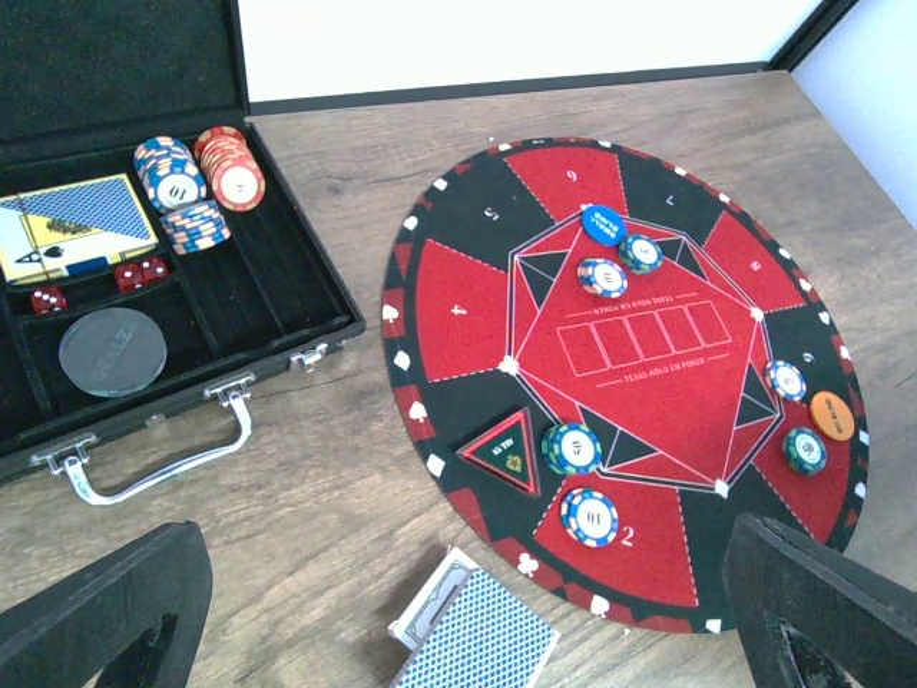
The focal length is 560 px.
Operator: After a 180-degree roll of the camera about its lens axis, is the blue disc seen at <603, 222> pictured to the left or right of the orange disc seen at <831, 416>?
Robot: right
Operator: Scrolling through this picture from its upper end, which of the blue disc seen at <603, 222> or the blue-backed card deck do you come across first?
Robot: the blue disc
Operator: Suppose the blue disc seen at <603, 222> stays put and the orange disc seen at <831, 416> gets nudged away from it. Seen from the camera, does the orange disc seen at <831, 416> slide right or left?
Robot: right
